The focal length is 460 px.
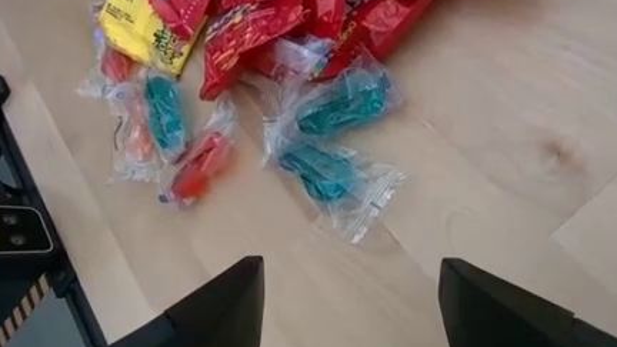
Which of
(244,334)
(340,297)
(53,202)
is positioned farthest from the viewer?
(53,202)

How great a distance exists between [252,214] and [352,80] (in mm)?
90

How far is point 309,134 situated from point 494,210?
3.61 inches

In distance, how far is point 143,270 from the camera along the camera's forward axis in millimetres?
283

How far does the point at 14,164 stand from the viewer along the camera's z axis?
374mm

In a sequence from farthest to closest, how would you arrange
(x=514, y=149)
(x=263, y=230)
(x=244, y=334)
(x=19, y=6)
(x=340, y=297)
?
(x=19, y=6)
(x=263, y=230)
(x=340, y=297)
(x=514, y=149)
(x=244, y=334)

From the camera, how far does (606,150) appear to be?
17.5 centimetres

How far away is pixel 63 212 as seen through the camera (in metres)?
0.330

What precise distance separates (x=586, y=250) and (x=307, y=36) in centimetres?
15.4

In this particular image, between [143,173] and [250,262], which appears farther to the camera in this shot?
[143,173]

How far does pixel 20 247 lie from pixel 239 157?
0.539ft

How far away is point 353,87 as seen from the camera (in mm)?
214

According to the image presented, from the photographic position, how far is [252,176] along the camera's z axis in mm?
253

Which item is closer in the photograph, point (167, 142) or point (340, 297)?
point (340, 297)

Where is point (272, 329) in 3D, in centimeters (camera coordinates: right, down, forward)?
(-1.9, 8.0, 23.4)

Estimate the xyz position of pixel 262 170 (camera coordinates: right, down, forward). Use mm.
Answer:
(-25, -1, 250)

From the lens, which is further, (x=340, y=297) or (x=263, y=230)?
(x=263, y=230)

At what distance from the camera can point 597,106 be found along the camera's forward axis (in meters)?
0.179

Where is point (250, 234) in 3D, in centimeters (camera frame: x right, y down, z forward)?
(-3.1, 3.3, 24.9)

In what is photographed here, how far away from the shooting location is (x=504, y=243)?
0.187m

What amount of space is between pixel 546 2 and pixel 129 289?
0.273m

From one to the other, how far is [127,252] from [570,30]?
0.268 metres

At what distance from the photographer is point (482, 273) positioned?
0.309 feet
